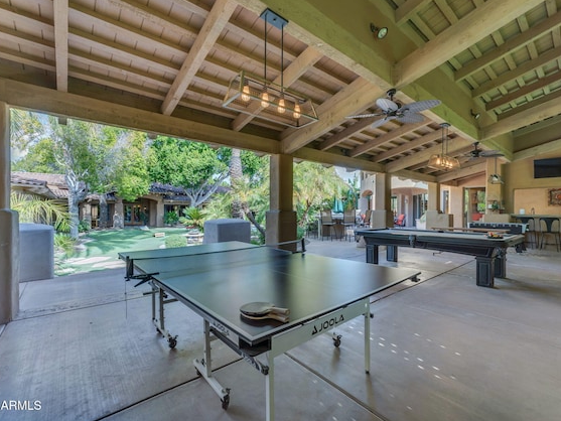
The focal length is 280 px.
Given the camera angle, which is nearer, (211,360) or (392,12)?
(211,360)

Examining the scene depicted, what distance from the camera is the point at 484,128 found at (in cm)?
706

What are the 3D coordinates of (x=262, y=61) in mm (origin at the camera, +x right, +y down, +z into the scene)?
(-248, -2104, 3925)

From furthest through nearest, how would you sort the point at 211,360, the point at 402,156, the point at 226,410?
the point at 402,156, the point at 211,360, the point at 226,410

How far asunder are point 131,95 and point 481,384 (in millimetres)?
5514

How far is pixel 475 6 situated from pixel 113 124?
17.8 feet

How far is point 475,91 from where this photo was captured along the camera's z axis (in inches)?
247

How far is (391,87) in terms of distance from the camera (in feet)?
12.8

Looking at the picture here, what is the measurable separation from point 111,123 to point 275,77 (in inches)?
100

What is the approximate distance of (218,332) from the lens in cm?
202

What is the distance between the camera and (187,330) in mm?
3271

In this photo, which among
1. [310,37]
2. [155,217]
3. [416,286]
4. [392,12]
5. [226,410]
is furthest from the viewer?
[155,217]

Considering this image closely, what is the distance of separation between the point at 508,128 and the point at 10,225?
32.7ft

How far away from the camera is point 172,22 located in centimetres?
315

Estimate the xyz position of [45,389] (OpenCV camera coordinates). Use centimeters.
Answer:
(-186, 142, 228)

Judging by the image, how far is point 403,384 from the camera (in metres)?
2.24

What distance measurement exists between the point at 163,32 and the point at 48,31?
3.82ft

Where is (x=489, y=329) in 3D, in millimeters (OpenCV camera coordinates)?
(2466, 1402, 3154)

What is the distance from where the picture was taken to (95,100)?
13.1 feet

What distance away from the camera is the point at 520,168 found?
10.0m

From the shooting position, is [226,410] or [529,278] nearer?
[226,410]

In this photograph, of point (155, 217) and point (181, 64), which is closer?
point (181, 64)

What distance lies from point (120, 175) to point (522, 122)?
41.0 ft
